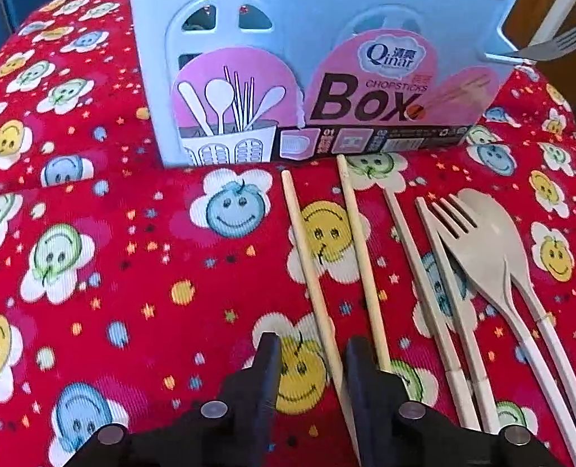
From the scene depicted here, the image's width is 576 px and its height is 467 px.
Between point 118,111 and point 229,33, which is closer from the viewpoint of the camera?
point 229,33

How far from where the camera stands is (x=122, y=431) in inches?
2.67

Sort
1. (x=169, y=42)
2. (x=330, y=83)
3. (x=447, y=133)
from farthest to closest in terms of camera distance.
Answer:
(x=447, y=133) → (x=330, y=83) → (x=169, y=42)

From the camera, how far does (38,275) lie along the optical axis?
0.126 meters

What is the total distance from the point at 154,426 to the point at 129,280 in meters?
0.058

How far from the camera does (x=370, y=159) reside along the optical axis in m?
0.177

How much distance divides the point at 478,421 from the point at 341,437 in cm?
5.5

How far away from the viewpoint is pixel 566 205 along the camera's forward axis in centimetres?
17.9

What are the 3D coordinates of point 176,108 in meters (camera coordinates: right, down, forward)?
(-0.046, -0.051, 0.130)

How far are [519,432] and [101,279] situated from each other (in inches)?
5.95

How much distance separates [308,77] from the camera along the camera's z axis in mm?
128

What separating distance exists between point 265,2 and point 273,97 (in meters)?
0.043

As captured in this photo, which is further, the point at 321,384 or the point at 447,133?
the point at 447,133

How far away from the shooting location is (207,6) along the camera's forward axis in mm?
96

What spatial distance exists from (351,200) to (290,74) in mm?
61

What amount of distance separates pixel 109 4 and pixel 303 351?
0.359m

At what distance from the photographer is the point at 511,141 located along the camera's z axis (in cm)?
20.8

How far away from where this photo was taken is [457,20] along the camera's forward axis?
0.109m

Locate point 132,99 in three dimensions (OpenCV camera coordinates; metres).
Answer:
(-0.097, -0.084, 0.188)

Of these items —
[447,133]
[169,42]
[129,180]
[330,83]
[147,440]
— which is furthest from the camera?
[447,133]

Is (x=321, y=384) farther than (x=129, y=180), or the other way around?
(x=129, y=180)

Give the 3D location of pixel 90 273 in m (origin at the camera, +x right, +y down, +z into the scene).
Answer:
(-0.084, 0.016, 0.129)

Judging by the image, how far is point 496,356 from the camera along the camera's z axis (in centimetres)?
12.6
